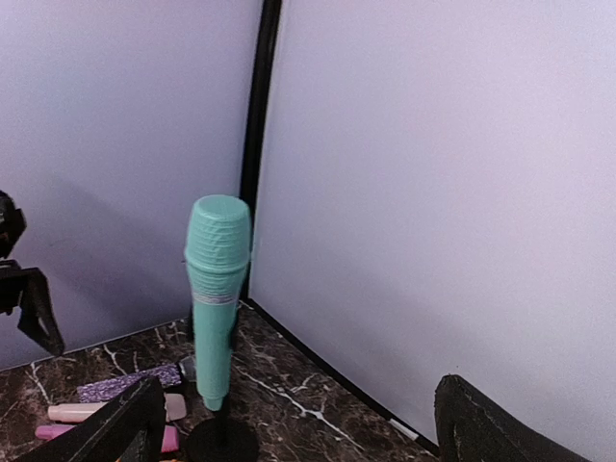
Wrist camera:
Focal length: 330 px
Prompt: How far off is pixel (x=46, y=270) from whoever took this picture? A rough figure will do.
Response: 48 cm

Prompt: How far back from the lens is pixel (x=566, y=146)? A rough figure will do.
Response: 28 cm

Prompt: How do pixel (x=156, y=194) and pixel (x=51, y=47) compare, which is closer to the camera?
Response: pixel (x=51, y=47)

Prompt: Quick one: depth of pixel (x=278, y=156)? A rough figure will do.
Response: 66 cm

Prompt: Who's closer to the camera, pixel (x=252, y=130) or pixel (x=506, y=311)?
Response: pixel (x=506, y=311)

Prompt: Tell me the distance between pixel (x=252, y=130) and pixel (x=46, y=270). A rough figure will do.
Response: 50 cm

